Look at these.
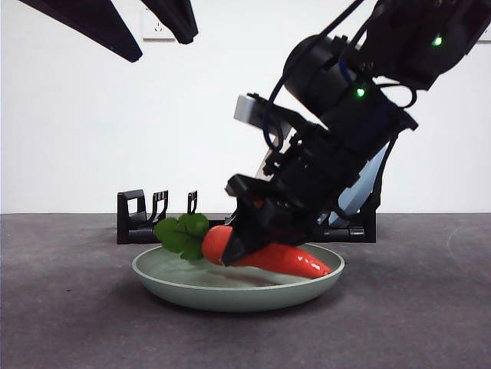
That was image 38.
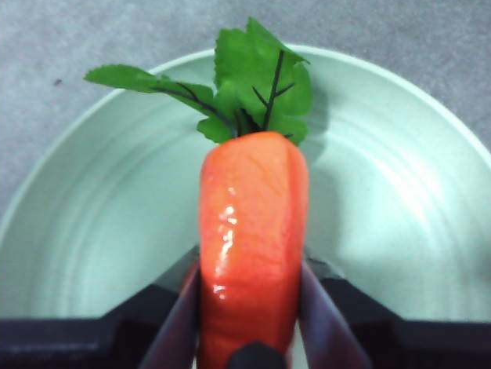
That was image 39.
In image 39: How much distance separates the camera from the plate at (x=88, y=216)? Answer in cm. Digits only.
16.7
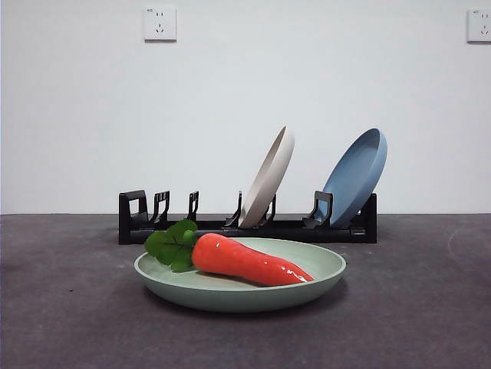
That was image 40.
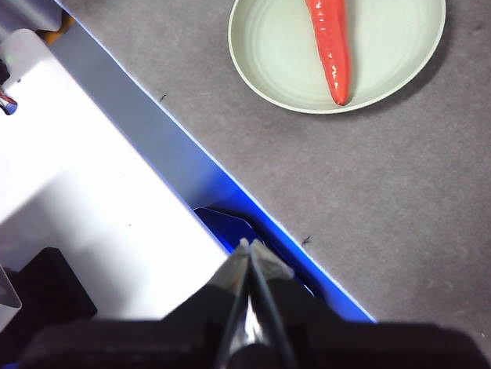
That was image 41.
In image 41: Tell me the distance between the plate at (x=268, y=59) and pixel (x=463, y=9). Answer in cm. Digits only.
18.9
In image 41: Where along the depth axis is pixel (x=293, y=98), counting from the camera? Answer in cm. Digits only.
33.7
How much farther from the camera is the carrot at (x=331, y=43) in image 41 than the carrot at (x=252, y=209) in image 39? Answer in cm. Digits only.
21.6
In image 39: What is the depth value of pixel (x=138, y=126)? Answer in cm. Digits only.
17.0
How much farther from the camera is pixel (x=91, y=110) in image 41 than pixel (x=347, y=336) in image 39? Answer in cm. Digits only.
33.4
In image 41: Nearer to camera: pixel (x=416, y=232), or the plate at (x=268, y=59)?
pixel (x=416, y=232)
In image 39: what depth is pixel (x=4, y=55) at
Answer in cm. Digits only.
21.7
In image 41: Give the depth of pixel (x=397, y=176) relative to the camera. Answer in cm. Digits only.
30.4
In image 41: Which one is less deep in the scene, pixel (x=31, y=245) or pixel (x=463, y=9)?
pixel (x=463, y=9)
